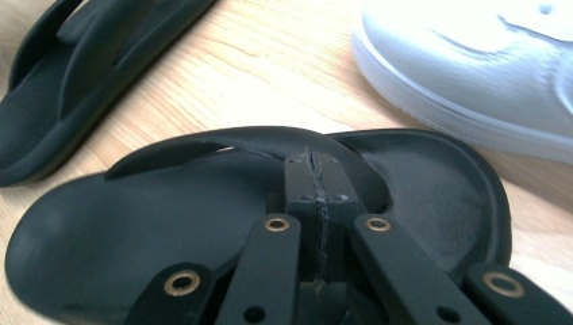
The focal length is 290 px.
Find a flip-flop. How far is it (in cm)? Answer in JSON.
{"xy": [84, 54], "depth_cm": 20.9}
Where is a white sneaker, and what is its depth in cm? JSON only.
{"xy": [466, 61], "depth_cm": 12.9}
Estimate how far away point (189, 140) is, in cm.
17.5
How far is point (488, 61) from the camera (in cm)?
12.3
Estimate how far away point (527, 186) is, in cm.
14.8
